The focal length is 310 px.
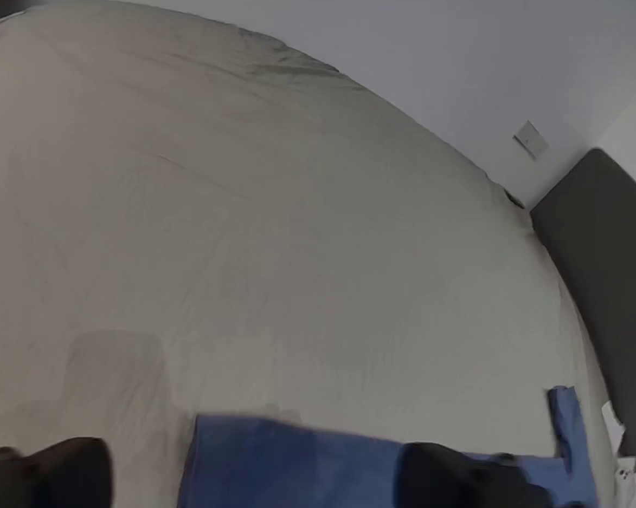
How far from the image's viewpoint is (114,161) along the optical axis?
194 mm

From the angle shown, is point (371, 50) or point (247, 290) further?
point (371, 50)

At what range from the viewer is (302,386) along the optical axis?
6.52 inches

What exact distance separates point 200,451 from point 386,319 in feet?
0.566

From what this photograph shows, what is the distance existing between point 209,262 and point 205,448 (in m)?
0.111

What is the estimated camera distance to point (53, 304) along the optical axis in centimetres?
11.4

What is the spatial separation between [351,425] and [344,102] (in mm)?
599

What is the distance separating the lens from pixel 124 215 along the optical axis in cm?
17.1

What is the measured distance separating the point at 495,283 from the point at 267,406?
436 mm

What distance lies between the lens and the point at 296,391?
6.38 inches

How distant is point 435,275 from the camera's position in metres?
0.335

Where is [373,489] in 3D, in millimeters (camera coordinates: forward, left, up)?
(145, -39, -134)

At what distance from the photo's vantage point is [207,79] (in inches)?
14.37

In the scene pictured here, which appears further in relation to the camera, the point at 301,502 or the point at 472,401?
the point at 472,401

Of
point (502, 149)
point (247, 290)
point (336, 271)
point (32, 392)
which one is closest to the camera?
point (32, 392)

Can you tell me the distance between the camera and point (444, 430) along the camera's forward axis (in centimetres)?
20.5

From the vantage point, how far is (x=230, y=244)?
20.3 cm

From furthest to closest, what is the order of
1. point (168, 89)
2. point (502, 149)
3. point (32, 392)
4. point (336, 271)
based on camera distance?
point (502, 149), point (168, 89), point (336, 271), point (32, 392)

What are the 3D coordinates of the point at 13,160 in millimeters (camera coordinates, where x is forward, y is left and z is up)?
(144, 215, 82)

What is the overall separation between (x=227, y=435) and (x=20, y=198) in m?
0.196

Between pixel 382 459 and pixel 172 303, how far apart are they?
0.158 m

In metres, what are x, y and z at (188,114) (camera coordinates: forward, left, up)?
(0.284, 0.127, 0.151)
